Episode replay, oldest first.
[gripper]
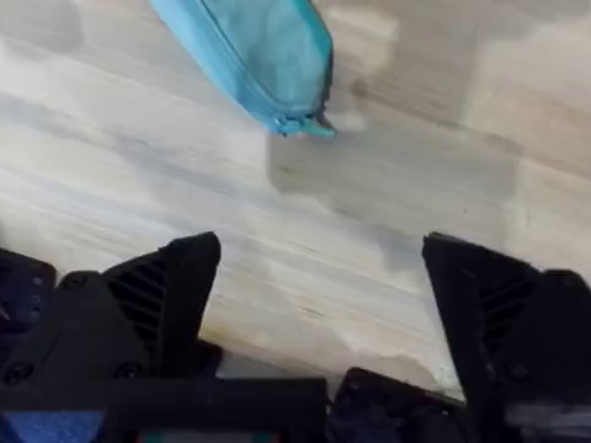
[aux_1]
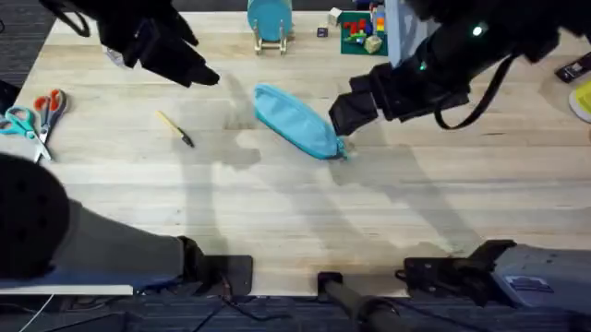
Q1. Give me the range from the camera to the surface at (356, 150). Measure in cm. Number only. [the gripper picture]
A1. 35.4

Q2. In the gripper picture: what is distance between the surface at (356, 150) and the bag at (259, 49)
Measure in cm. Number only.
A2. 12.5

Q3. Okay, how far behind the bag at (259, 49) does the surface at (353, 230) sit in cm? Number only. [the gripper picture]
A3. 12.4

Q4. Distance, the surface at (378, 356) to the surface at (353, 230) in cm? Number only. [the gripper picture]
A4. 13.6

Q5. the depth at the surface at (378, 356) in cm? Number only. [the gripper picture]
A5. 43.3

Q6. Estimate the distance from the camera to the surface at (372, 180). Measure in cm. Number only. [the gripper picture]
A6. 36.1

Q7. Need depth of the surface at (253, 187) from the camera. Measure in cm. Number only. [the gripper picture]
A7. 37.9

